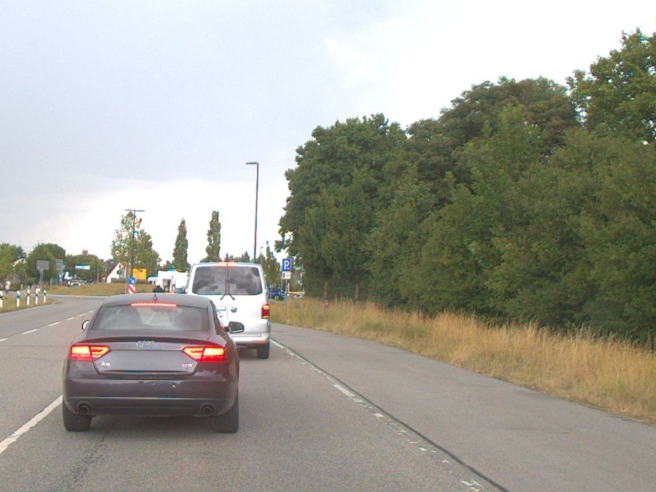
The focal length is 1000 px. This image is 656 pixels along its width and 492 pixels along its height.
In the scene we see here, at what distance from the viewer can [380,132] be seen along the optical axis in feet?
254

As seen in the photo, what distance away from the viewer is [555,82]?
2383 inches

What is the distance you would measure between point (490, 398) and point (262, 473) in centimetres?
782

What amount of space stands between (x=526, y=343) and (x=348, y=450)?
46.5 feet

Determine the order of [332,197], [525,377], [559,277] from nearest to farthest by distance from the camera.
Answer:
1. [525,377]
2. [559,277]
3. [332,197]

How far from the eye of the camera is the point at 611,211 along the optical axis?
2712cm

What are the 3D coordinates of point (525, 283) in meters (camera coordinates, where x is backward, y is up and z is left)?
(-31.80, -1.13, -6.08)

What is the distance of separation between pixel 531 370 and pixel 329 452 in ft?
38.0

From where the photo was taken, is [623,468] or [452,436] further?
[452,436]

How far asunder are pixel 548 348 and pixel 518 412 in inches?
337

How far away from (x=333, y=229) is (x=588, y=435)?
149 feet

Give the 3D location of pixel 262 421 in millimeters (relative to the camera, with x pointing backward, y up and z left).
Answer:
(-11323, -1895, 743)

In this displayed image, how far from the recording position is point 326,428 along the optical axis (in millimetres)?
10919

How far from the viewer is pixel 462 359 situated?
24373mm

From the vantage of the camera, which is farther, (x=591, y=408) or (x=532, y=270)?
(x=532, y=270)

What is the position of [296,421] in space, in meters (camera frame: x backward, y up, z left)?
(-11.40, -1.90, 0.36)

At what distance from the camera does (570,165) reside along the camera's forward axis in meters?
32.8

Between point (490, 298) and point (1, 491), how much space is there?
93.3 feet

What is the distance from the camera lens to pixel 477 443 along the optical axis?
33.6 ft

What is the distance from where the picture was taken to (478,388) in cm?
1700

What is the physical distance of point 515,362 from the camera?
21.6 meters

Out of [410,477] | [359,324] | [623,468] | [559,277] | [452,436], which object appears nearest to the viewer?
[410,477]

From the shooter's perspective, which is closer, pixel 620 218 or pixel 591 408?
pixel 591 408
